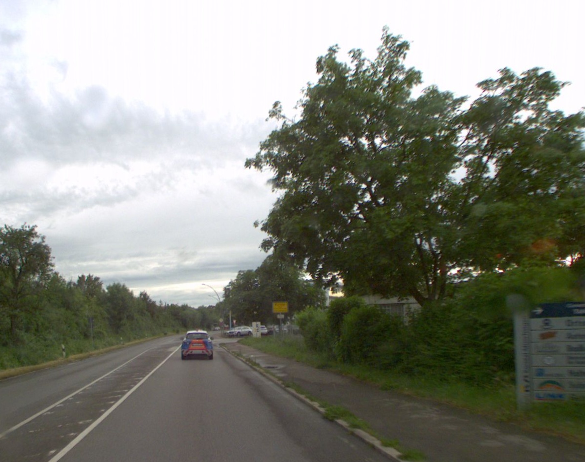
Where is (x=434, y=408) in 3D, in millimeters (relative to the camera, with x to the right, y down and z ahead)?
(2387, 3027, 8461)

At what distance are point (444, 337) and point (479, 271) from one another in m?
2.43

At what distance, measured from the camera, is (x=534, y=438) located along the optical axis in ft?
19.9

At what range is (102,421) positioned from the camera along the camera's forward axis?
23.8 ft

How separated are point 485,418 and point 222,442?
396 centimetres

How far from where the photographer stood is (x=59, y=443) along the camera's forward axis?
18.7 ft

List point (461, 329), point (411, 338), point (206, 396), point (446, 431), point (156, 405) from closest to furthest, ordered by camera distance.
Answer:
point (446, 431), point (156, 405), point (206, 396), point (461, 329), point (411, 338)

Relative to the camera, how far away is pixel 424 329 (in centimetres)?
1297

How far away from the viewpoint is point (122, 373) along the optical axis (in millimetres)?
16291

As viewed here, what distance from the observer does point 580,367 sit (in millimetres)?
7323

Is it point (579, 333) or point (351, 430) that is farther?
point (579, 333)

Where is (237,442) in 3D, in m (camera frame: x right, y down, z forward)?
(-0.74, 2.82, 6.12)

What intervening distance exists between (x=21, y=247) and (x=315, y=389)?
2148 cm

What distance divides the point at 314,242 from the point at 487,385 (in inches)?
263

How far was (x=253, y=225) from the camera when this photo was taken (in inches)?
618

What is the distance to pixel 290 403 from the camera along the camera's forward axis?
9.61 m

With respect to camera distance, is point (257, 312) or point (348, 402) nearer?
point (348, 402)

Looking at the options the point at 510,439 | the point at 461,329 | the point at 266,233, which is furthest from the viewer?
the point at 266,233

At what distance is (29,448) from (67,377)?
11788 millimetres

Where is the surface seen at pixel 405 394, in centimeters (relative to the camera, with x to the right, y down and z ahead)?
(228, 335, 1010)

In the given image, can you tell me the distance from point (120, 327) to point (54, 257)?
4477 cm

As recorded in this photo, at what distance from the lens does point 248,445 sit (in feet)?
19.7

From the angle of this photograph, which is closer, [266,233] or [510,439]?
[510,439]
